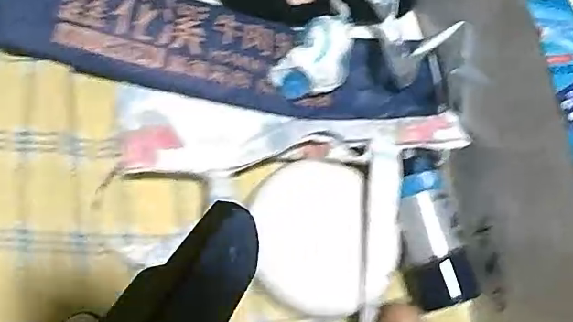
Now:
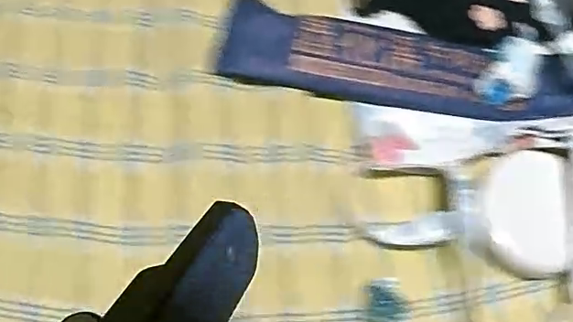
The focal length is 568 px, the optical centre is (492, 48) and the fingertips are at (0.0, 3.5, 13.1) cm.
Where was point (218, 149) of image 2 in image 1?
out of view
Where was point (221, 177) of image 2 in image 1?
out of view
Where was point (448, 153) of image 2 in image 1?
[219, 157]
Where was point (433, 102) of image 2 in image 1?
[214, 91]
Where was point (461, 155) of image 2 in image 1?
[234, 160]
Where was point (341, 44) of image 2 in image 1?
[116, 12]
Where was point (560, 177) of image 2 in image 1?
[359, 197]
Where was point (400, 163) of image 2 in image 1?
[155, 165]
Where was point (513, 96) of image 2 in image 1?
[312, 89]
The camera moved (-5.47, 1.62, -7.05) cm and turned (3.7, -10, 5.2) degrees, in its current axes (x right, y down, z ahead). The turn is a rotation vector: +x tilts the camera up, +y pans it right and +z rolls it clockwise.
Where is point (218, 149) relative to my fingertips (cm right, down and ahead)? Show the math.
Match in image 1: out of view, so can't triangulate
Depth by eye ~ 28.5 cm
Right of the camera ~ -15.2 cm
Down from the camera ~ 5.6 cm
Offset = (right, down, depth) - fingertips = (-15.2, 5.6, 28.5) - (0.0, 3.5, 13.1) = (-15.2, 2.1, 15.4) cm
If I closed now, would that point be between the fingertips? no
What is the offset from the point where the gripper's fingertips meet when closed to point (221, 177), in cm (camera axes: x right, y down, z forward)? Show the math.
Match in image 1: out of view, so can't triangulate
Depth by eye ~ 27.7 cm
Right of the camera ~ -14.7 cm
Down from the camera ~ 7.0 cm
Offset = (right, down, depth) - fingertips = (-14.7, 7.0, 27.7) - (0.0, 3.5, 13.1) = (-14.7, 3.5, 14.6) cm
If I closed now, would that point be between the fingertips? no
